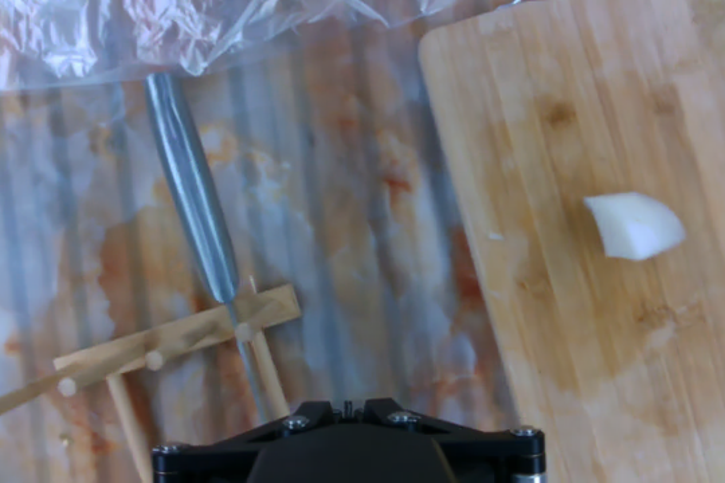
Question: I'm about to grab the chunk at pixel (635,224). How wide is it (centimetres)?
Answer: 3.9 centimetres

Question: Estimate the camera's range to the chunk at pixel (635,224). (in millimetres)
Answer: 314 millimetres

